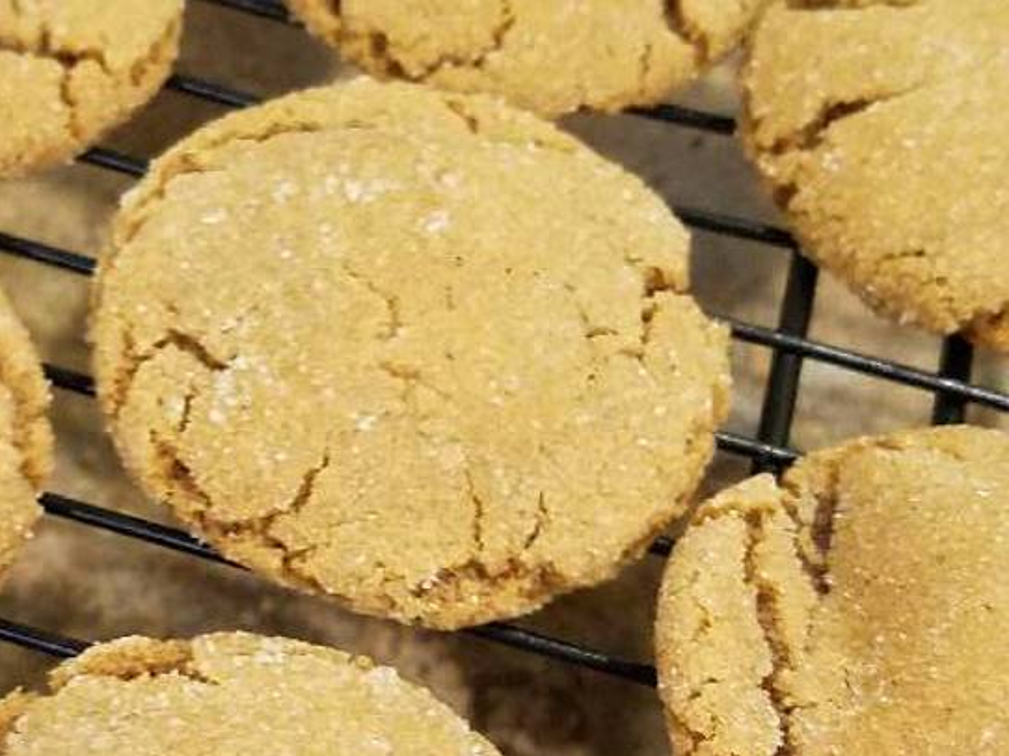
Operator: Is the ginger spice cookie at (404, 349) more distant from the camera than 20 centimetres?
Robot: yep
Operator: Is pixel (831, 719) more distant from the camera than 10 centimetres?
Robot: yep
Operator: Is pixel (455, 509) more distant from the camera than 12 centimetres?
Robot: yep
